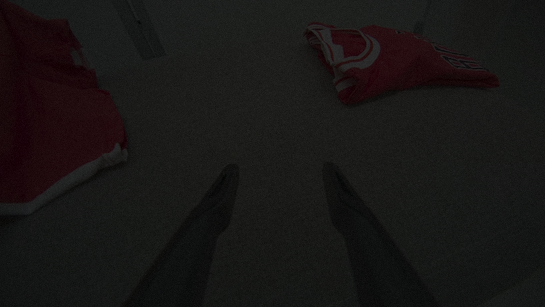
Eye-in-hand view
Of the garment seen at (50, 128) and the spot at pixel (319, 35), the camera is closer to the garment seen at (50, 128).
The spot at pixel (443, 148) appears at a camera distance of 19 cm.
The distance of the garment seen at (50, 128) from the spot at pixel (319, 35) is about 32 cm.
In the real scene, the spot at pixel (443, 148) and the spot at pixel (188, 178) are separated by 23 cm, point to point.
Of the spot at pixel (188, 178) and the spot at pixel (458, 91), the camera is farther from the spot at pixel (458, 91).
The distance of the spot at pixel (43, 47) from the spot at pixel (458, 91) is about 52 cm.
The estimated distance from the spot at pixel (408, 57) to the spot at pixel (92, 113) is 36 cm.
